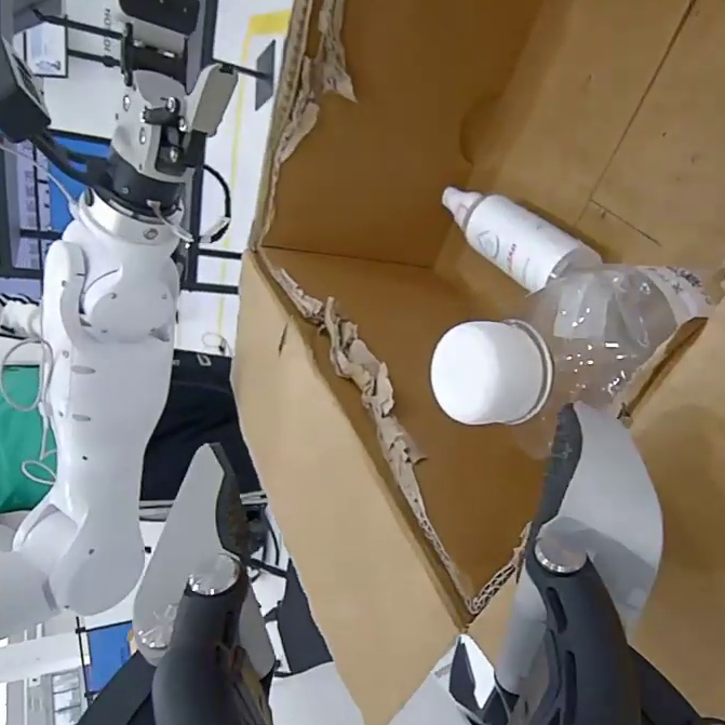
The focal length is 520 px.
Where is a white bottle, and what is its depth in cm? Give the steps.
Position in the image: (501, 230)
Endpoints: (500, 267), (531, 213)
Apparent span = sqrt((531 - 500)^2 + (267 - 213)^2) = 62 px
True span ≈ 3.6 cm
Distance = focal length * true span / apparent span = 520 * 3.6 / 62 = 30.2 cm
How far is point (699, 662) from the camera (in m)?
0.133
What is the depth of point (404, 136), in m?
0.335
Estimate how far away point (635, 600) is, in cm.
9.0
